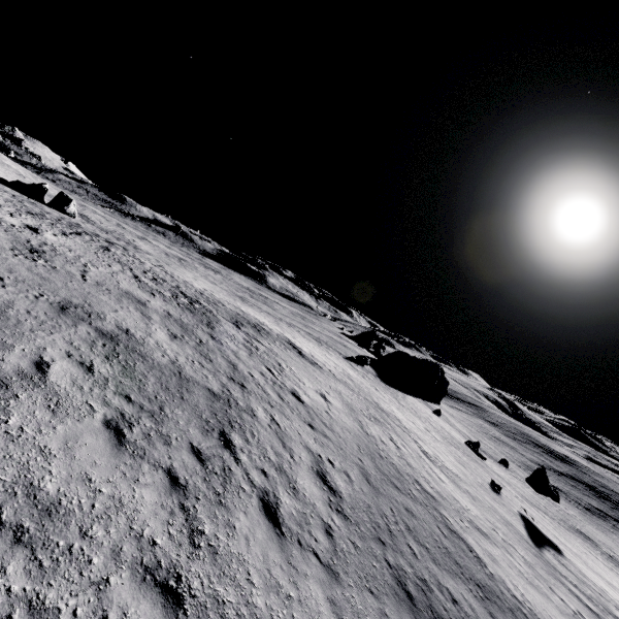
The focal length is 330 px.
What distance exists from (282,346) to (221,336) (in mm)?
7508

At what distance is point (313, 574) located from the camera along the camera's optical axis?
7.25m

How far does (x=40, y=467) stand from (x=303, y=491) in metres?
6.53

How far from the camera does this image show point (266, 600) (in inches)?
238

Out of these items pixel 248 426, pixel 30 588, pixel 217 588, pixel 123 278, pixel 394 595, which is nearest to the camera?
pixel 30 588

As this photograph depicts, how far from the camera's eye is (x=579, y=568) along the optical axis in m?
21.8

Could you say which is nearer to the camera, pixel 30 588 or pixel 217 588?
pixel 30 588

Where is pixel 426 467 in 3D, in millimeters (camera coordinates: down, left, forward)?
(9097, -6679, 18868)

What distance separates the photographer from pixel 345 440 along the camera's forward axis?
1468cm

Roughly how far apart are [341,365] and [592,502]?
62.0 meters

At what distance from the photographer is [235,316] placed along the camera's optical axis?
26140 mm

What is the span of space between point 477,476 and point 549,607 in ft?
52.9

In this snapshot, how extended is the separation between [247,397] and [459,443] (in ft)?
119

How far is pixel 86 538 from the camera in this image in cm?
504

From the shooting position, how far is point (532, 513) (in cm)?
2988

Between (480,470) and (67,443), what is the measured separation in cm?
3500

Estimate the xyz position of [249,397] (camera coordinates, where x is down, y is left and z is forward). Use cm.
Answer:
(341, 232, 1257)

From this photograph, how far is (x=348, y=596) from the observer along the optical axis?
734 centimetres

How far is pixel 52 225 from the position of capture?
69.9 ft

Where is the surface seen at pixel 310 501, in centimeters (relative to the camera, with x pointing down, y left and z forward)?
(550, -1, 934)

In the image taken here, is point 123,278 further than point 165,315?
Yes

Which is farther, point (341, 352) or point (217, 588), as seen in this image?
point (341, 352)

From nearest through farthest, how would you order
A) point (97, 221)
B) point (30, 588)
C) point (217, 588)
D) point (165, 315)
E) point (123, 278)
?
point (30, 588) → point (217, 588) → point (165, 315) → point (123, 278) → point (97, 221)
